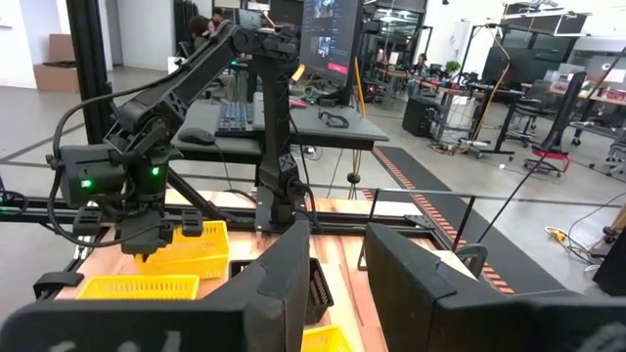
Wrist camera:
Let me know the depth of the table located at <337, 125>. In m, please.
roughly 1.10 m

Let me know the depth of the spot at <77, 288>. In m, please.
roughly 0.50 m

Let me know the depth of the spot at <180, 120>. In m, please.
roughly 0.45 m

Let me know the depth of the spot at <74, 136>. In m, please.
roughly 3.25 m

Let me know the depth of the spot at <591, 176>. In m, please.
roughly 4.06 m

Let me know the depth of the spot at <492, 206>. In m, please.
roughly 2.81 m

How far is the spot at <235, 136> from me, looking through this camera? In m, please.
roughly 1.07 m

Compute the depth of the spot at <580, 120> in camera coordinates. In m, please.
roughly 4.77 m

